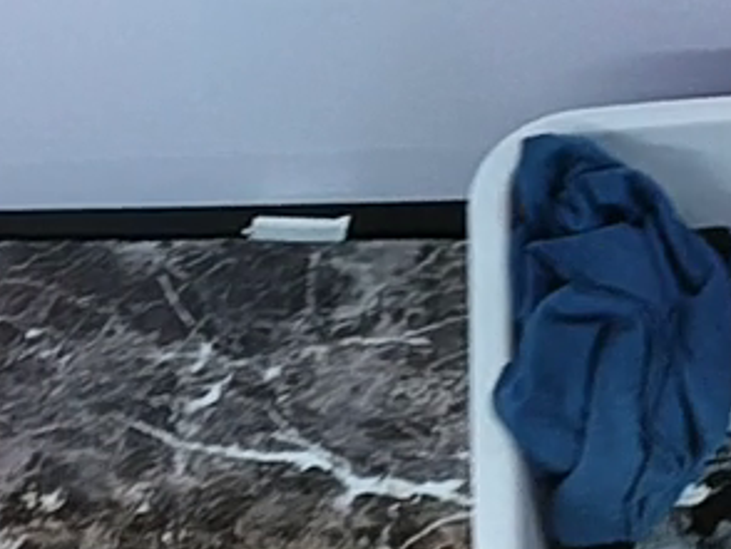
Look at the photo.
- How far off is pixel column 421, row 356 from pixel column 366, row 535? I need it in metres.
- Approx. 0.099 m.
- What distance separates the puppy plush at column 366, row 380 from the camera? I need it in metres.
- Not in view.
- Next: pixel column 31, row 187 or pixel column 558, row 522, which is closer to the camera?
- Pixel column 558, row 522.
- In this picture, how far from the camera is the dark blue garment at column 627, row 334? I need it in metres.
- Approx. 0.244 m.
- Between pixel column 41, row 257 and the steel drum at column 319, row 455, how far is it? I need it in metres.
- Not visible.
